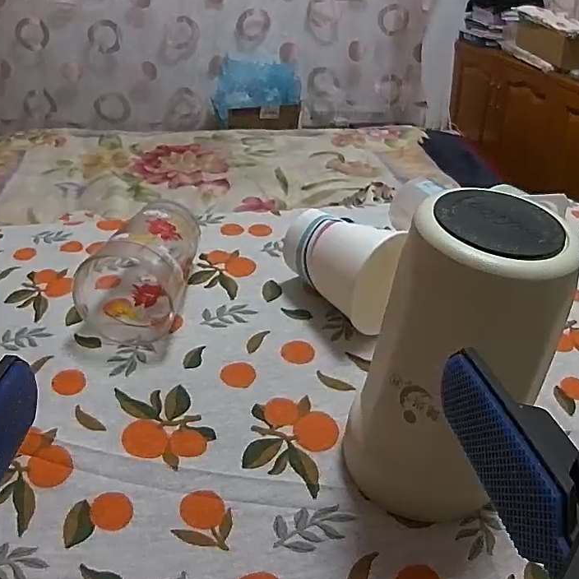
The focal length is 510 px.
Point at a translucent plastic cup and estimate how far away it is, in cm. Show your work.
Pixel: (128, 292)
Edges: (88, 256), (185, 283)
Span in pixels = √((185 − 88)² + (283 − 256)²) = 101 px
Real span ≈ 6.2 cm
Depth = focal length × real span / span in pixels = 510 × 6.2 / 101 = 31.3 cm
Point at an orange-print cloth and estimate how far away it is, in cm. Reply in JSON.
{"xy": [174, 552], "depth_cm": 18.5}
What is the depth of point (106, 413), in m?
0.259
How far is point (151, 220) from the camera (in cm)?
33.9
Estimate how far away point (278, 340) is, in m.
0.316
